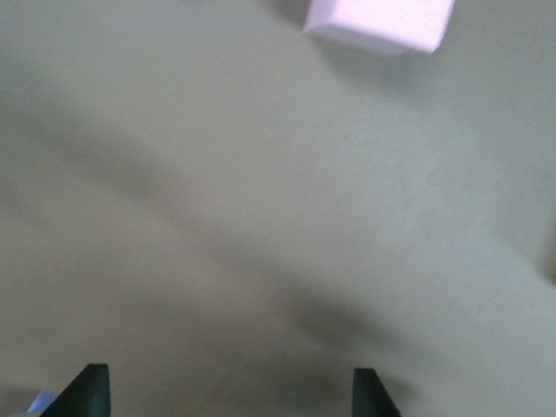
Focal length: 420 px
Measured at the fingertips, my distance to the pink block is 19 centimeters.
